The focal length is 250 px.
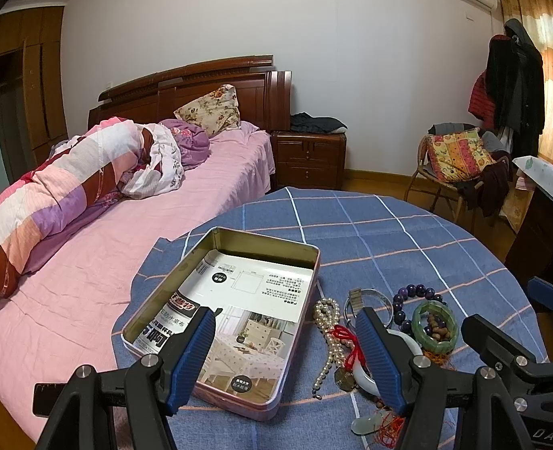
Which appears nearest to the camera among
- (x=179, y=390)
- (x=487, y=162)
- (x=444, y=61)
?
(x=179, y=390)

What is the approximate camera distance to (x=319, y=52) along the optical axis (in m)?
1.617

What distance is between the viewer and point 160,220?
0.727 m

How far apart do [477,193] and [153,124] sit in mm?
1743

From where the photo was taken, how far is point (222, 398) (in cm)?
14.8

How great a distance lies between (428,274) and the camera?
11.95 inches

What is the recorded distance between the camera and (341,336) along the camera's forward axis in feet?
0.722

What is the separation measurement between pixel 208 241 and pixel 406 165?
7.292 ft

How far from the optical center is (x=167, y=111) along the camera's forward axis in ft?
5.718

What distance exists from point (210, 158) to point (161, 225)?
2.188ft

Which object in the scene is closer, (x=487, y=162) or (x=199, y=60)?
(x=487, y=162)

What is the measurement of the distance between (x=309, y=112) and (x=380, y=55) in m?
0.816

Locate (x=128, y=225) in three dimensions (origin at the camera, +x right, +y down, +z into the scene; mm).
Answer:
(-487, -9, 710)

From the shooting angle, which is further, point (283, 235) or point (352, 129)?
point (352, 129)

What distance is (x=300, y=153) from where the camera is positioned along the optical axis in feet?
5.610

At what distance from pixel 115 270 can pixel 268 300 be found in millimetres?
468

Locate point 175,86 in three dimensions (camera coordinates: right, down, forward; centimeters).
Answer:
(-83.9, -116.2, 170.4)

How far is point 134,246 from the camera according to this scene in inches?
24.03

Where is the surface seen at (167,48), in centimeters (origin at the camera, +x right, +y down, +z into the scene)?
(-97.0, -159.8, 163.8)

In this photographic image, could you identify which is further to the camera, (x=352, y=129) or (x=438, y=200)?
(x=352, y=129)

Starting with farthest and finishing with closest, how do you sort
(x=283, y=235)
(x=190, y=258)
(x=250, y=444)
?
(x=283, y=235) → (x=190, y=258) → (x=250, y=444)

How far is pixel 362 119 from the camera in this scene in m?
1.882

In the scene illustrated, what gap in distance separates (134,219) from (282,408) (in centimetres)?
76.2
